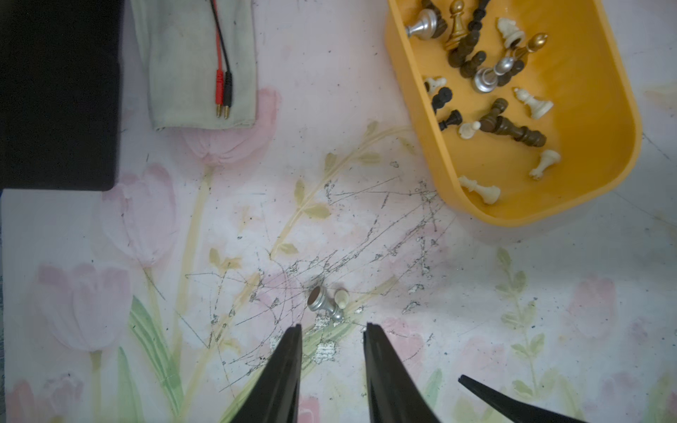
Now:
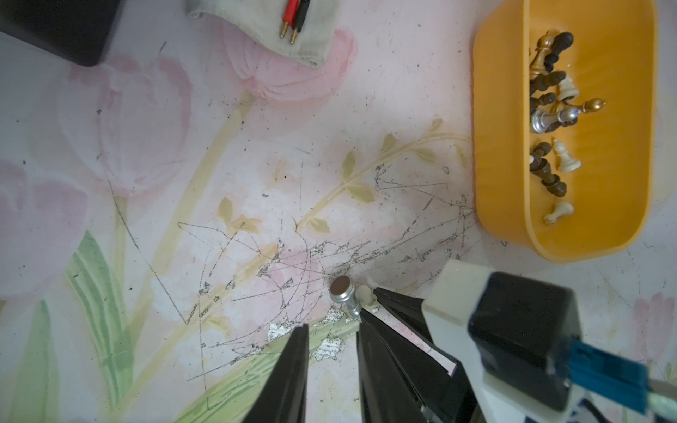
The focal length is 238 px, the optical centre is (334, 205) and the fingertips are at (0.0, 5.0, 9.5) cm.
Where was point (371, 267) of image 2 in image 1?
[344, 272]
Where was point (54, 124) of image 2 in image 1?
[101, 232]
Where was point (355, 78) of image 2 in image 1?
[285, 120]
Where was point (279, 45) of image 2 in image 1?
[218, 123]
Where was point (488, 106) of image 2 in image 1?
[407, 95]
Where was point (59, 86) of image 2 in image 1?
[98, 208]
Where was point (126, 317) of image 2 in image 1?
[169, 350]
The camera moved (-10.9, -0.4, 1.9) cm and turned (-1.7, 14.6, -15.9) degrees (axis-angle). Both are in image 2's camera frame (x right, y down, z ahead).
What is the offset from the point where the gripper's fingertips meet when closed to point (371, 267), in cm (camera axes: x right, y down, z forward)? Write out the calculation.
Same point in image 1: (344, 272)
Lens distortion: small
Corrected for the turn = (344, 272) rotated by (1.7, -14.6, 15.9) degrees = (265, 258)
Parallax in x = 265 - 371 = -106 px
Pixels from centre = 265 - 334 = -69 px
Depth = (focal length * move right - pixels from centre * move ahead) / parallax = (238 * (-10.9) - (-69) * 1.9) / (-106) = (-2594.2 - (-131.1)) / (-106) = -2463.1 / (-106) = 23.2 cm
Right of the camera: about 3.6 cm
Down from the camera: about 5.6 cm
Offset = (right, down, depth) - fingertips = (3.6, 5.6, 23.2) - (0.0, 5.0, 9.5) = (3.6, 0.6, 13.7) cm
Would closing now pinch that exact spot? no
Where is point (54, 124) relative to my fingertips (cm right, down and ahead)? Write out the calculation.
Same point in image 1: (101, 232)
Lens distortion: small
Corrected for the turn = (101, 232) rotated by (1.7, -14.6, 15.9) degrees = (-59, 133)
Parallax in x = -59 - 54 = -113 px
Pixels from centre = -59 - 334 = -393 px
Depth = (focal length * move right - pixels from centre * move ahead) / parallax = (238 * (-10.9) - (-393) * 1.9) / (-113) = (-2594.2 - (-746.7)) / (-113) = -1847.5 / (-113) = 16.3 cm
Right of the camera: about -19.3 cm
Down from the camera: about -5.3 cm
Offset = (right, down, depth) - fingertips = (-19.3, -5.3, 16.3) - (0.0, 5.0, 9.5) = (-19.3, -10.3, 6.8) cm
Would closing now pinch that exact spot? no
